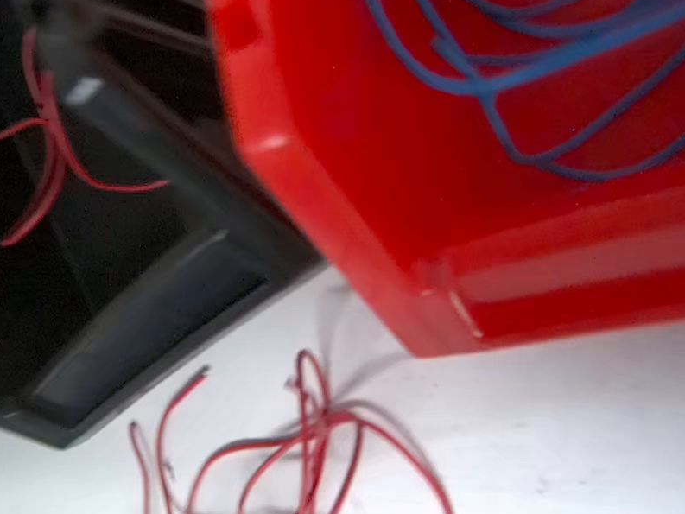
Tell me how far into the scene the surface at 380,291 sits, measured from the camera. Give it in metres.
Roughly 0.105 m
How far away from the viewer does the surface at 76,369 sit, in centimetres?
Roughly 15.3 cm
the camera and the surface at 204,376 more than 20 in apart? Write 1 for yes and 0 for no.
0
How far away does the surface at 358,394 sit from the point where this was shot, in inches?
Roughly 6.6 in
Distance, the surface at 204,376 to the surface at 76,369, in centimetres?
Roughly 4.7 cm
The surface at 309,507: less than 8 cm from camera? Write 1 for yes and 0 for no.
0
